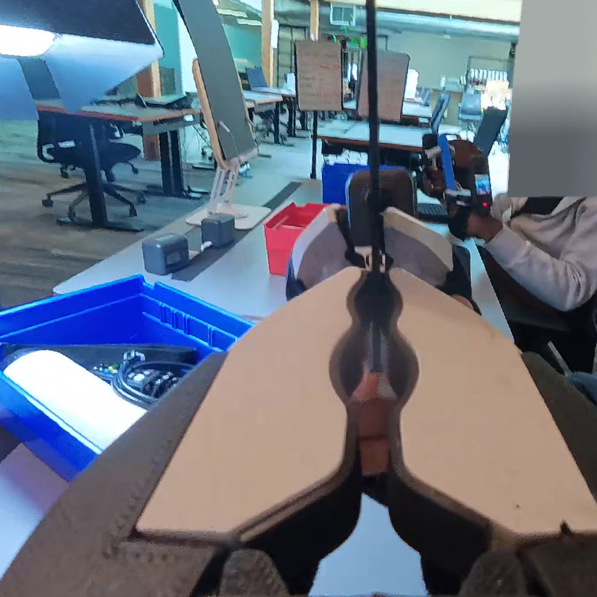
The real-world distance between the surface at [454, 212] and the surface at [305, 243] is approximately thirty-seven inches.
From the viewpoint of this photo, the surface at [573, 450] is three inches away.
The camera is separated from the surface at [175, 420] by three inches.
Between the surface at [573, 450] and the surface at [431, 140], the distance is fifty inches.
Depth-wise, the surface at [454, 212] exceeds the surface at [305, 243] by thirty-four inches.
